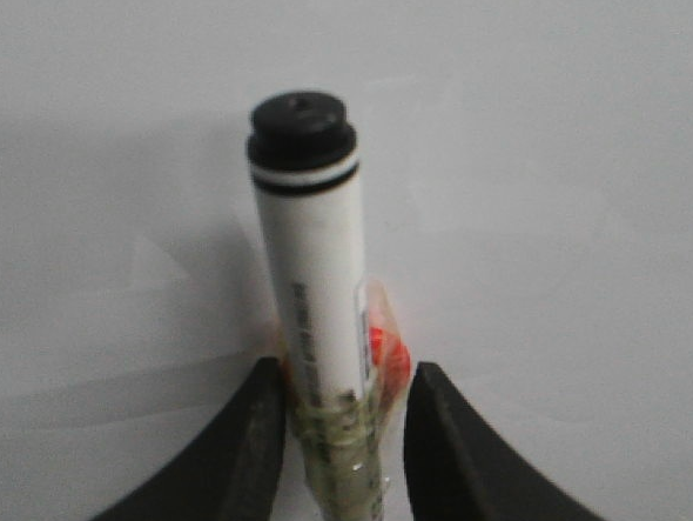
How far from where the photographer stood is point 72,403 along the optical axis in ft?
0.40

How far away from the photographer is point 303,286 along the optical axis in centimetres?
8.8

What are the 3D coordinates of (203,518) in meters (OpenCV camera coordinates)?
(-0.016, 0.028, 0.065)

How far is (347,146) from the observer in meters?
0.08

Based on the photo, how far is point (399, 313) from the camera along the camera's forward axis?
13.0 cm

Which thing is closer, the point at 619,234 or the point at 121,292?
the point at 121,292

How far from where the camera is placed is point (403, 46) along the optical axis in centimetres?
9.3

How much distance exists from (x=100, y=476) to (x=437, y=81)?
11.6 centimetres

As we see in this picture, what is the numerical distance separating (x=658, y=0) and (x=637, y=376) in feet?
0.35

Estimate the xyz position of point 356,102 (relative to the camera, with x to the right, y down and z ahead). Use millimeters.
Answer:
(2, -27, 97)

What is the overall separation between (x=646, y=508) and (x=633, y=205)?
0.15 m

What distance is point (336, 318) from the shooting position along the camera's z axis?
0.09 m

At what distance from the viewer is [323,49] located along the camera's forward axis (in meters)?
0.09

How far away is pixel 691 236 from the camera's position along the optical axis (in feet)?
0.45

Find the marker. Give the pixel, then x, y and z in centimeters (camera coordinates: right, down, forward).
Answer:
(316, 286), at (-0.5, 0.4, 8.8)

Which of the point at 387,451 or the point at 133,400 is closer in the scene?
the point at 133,400

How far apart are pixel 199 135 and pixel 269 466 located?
0.05 metres

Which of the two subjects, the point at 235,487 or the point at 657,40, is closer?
the point at 235,487
